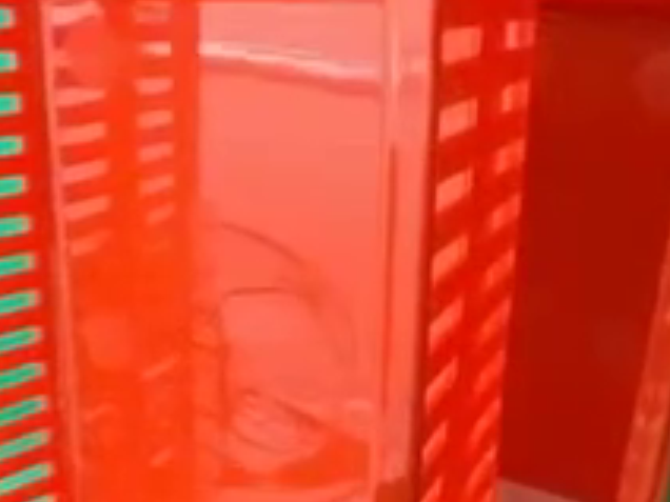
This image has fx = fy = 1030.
In this image, the depth of the point at 67,412 is roughly 7.8 inches.
Looking through the camera, the point at 336,165 is about 7.0 inches away.
The camera is separated from the point at 7,386 by 7.4 inches.
